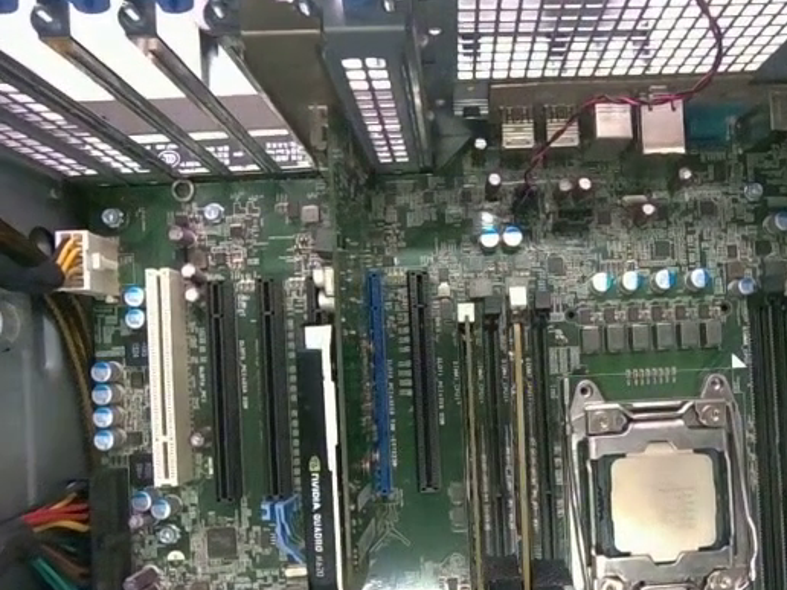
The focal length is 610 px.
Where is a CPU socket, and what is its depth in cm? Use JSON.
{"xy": [664, 503], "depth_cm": 24.8}
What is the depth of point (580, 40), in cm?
19.4
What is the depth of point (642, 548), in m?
0.248
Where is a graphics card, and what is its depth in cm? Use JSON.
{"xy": [321, 482], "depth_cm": 18.2}
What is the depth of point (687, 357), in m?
0.257
